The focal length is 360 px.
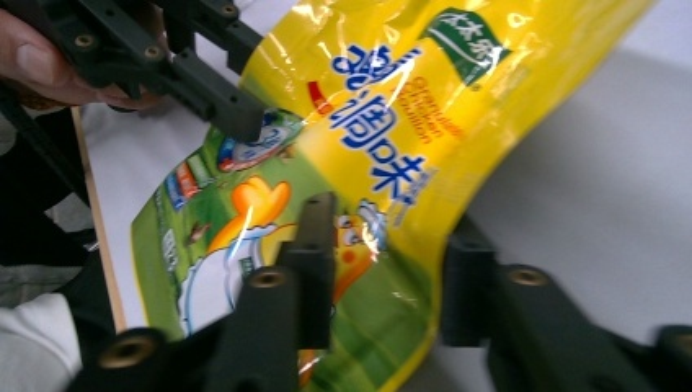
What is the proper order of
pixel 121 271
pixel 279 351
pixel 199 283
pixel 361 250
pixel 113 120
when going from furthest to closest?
pixel 113 120 > pixel 121 271 > pixel 199 283 > pixel 361 250 > pixel 279 351

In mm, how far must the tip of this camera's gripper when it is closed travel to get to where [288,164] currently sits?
38

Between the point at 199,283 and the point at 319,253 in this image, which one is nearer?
the point at 319,253

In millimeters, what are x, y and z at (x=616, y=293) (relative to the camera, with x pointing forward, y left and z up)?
(99, -76, -28)

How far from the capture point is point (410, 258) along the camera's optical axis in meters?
0.085

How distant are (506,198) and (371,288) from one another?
0.067 m

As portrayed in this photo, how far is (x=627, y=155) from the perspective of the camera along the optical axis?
118mm

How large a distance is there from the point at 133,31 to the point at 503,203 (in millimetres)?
149

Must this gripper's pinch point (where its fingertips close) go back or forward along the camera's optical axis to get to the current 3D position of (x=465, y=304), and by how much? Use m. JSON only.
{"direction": "back", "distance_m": 0.039}

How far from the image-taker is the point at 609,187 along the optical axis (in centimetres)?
11.5

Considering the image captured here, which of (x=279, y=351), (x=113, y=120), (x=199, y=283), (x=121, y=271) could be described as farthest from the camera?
(x=113, y=120)

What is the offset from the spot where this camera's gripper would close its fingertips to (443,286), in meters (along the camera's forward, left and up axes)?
(-0.036, -0.012, -0.013)

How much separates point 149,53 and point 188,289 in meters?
0.088

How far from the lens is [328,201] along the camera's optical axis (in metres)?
0.089

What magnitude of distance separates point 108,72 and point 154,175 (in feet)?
0.258

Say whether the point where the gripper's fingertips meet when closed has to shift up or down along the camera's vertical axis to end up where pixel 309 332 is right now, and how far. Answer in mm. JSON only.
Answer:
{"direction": "down", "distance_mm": 21}

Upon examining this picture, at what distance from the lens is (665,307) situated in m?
0.094

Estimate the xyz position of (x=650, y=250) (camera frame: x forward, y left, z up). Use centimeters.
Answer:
(10.2, -8.8, -1.6)

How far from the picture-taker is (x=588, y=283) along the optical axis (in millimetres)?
103

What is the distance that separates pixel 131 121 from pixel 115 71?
0.126 m

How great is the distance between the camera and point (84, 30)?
5.15 inches

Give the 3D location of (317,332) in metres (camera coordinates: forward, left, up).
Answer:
(0.072, 0.006, -0.028)

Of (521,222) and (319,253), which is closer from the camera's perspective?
(319,253)

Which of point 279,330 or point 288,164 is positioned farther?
point 288,164

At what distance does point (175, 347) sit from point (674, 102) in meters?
0.166

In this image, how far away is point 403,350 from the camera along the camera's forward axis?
8.2cm

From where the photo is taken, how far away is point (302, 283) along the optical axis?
7.1cm
